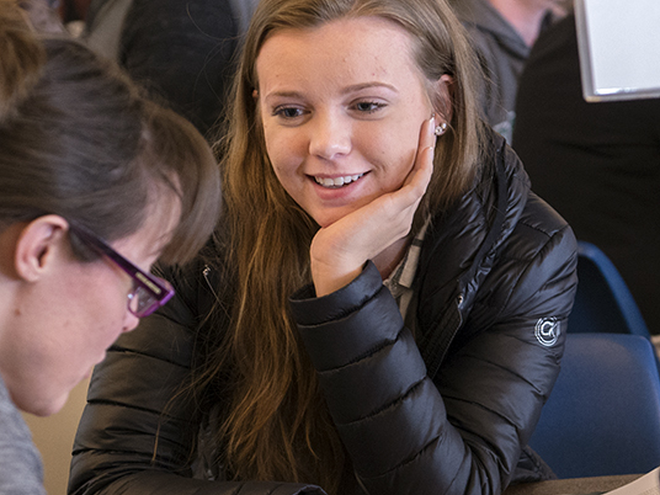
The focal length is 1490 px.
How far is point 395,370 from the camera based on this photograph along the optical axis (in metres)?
1.49

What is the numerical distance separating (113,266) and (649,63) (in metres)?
0.98

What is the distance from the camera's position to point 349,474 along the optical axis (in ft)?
5.47

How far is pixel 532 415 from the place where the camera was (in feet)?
5.30

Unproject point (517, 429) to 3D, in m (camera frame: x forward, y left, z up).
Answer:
(1.58, -0.20, -0.19)

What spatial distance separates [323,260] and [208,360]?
223 mm

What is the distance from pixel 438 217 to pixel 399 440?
12.7 inches

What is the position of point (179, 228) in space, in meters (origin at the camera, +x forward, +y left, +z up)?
(1.06, 0.11, 0.01)

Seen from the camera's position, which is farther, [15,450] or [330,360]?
[330,360]

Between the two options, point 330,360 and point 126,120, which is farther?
point 330,360

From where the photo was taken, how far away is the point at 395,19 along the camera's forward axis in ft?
5.54

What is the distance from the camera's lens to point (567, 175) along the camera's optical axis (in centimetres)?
285

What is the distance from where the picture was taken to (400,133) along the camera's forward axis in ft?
5.48

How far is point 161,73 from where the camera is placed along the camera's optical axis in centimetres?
358

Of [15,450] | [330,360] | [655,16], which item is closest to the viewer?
[15,450]

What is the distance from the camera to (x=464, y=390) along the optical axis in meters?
1.61

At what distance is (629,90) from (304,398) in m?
0.55

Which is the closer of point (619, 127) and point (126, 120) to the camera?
point (126, 120)

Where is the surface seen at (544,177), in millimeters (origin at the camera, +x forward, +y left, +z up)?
(2890, -417, 135)

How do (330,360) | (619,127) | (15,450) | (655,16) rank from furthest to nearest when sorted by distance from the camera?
(619,127) → (655,16) → (330,360) → (15,450)

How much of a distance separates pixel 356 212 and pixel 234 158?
0.24m

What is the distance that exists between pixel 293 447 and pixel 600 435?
0.40 meters

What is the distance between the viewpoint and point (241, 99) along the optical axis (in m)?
1.77
